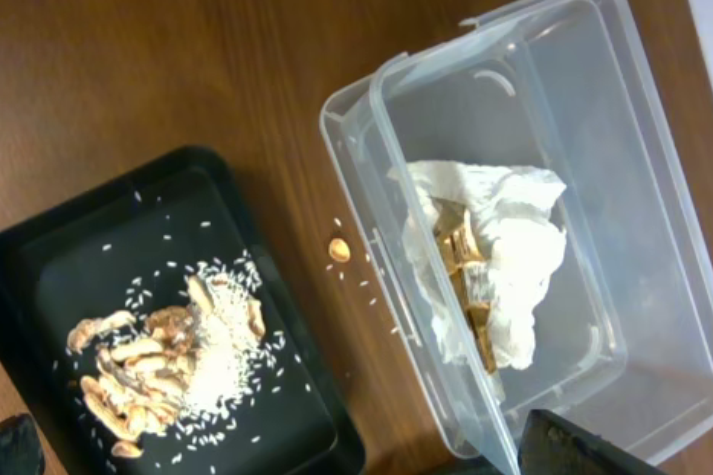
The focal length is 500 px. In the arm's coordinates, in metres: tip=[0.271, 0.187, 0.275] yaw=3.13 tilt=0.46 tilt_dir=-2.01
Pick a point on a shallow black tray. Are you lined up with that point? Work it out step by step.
Shallow black tray: at (45, 277)
Where the gripper would land: (207, 294)
Error right in the picture ≈ -0.114 m
Error up in the picture ≈ 0.013 m
Picture right, in the arm's axes = (cos(yaw), sin(yaw)) = (cos(3.13), sin(3.13)) = (-1.000, 0.012)
Picture up, in the arm's axes = (-sin(yaw), cos(yaw)) = (-0.012, -1.000)
Move = error right · picture right + error up · picture up = -0.114 · (-1.000, 0.012) + 0.013 · (-0.012, -1.000) = (0.114, -0.014) m
Goal = tip + move = (0.271, 0.187) + (0.114, -0.014) = (0.385, 0.173) m
Distance to move = √(0.114² + (-0.014)²) = 0.115 m
Lined up (within 0.02 m)? 0.115 ≥ 0.02, so no
